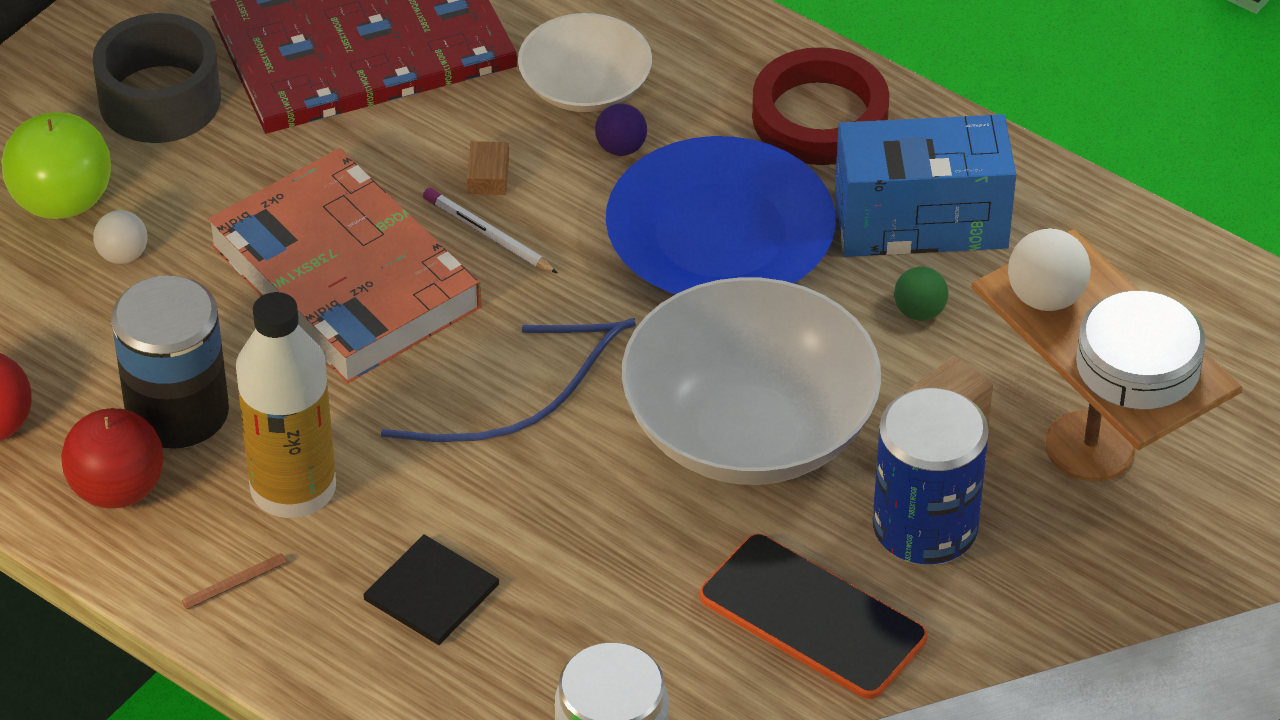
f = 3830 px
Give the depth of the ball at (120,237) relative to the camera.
2.8 m
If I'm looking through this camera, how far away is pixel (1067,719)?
2.6 m
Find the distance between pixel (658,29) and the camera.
3.0 m
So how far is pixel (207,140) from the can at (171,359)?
0.3 m
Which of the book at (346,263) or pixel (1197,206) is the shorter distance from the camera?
The book at (346,263)
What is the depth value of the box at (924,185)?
2.8 m
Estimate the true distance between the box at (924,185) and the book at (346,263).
0.4 m
